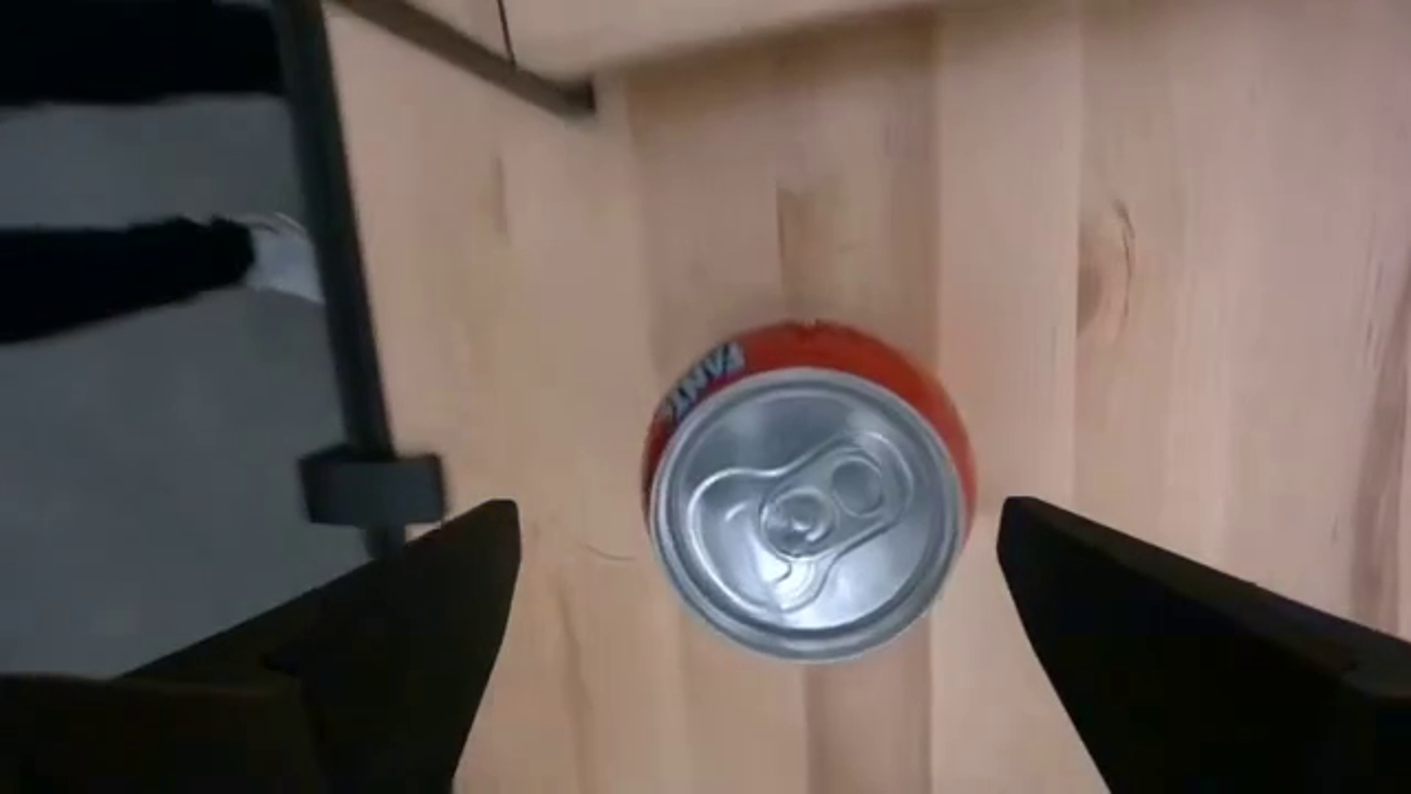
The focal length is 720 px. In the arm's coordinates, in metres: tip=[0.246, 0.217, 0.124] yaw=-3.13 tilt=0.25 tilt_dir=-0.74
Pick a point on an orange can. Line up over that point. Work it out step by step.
Orange can: at (805, 512)
Going straight down, the gripper lands at: (775, 499)
Gap right in the image ≈ 0.005 m
Gap up in the image ≈ -0.002 m
Image right, in the arm's axes = (cos(yaw), sin(yaw)) = (cos(-3.13), sin(-3.13)) = (-1.000, -0.012)
Image up, in the arm's axes = (-sin(yaw), cos(yaw)) = (0.012, -1.000)
Move = gap right · image right + gap up · image up = 0.005 · (-1.000, -0.012) + (-0.002) · (0.012, -1.000) = (-0.005, 0.002) m
Target = tip + move = (0.246, 0.217) + (-0.005, 0.002) = (0.241, 0.219) m
Length of the move = √((-0.005)² + 0.002²) = 0.005 m
Lined up to begin with (within 0.02 m)? 0.005 < 0.02, so yes
